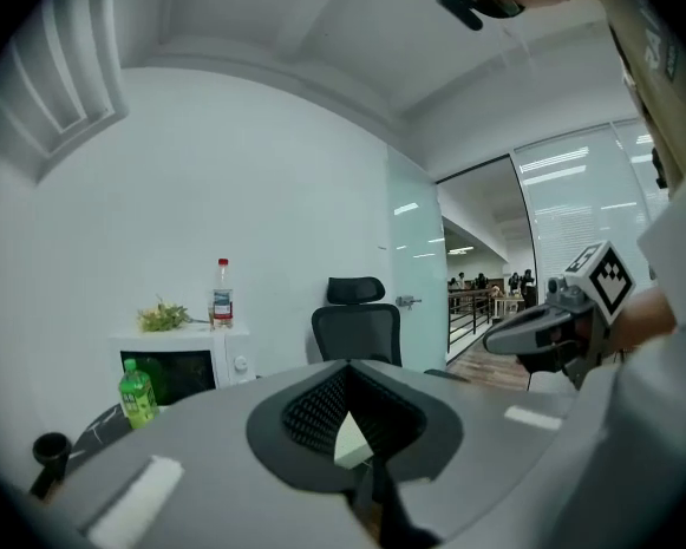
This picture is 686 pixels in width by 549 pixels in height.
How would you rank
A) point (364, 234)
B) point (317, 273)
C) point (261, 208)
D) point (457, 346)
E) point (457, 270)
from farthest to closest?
point (457, 270)
point (457, 346)
point (364, 234)
point (317, 273)
point (261, 208)

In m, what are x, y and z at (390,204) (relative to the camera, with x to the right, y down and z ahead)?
(0.404, -0.605, 1.448)

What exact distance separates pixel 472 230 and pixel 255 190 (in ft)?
12.882

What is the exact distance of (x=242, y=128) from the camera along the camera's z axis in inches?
31.17

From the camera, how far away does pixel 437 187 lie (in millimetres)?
1998

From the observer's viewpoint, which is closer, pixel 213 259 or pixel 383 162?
pixel 213 259

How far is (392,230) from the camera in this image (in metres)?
1.428

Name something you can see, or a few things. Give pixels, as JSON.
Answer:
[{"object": "folder", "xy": [353, 439]}]

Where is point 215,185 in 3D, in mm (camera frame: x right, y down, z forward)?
(-634, -438, 729)

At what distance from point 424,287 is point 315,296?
1090 millimetres

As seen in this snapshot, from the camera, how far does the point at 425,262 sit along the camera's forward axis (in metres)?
1.634

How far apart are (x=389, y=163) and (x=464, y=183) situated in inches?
69.12

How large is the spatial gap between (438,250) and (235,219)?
73.46 inches

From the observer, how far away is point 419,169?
1829 millimetres

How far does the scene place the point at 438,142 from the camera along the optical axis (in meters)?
1.780

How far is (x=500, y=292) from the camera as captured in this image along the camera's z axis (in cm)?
413.3

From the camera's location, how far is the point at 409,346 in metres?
1.383

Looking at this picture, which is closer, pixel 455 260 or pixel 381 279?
pixel 381 279
